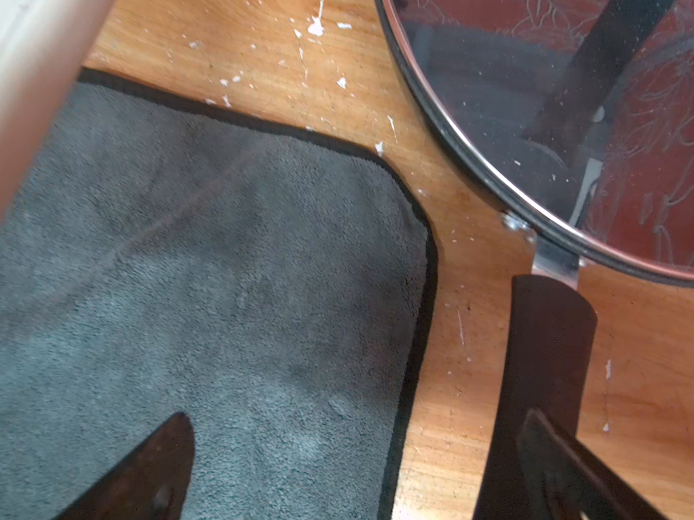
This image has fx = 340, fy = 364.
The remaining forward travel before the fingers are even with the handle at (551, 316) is 1.8 inches.
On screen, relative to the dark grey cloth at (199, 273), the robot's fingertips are lower.
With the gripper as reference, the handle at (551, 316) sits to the right.
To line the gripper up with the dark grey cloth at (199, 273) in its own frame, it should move 3.9 inches to the left and 0.9 inches down.
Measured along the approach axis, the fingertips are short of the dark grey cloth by 4.4 inches.
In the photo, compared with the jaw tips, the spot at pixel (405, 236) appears higher.
